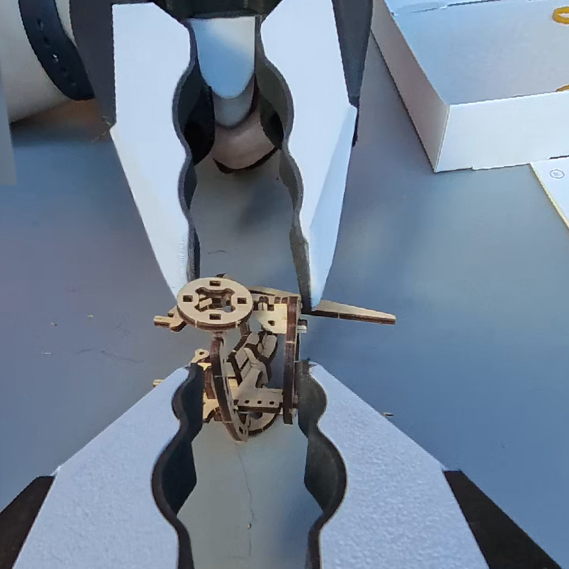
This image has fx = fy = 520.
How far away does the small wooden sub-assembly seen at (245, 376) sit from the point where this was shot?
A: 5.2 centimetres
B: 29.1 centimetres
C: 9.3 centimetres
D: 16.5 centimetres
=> D
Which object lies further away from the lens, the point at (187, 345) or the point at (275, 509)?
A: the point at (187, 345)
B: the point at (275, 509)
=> A
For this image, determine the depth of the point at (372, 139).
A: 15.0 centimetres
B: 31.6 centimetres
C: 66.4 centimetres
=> B
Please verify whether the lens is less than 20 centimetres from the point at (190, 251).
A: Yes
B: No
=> A
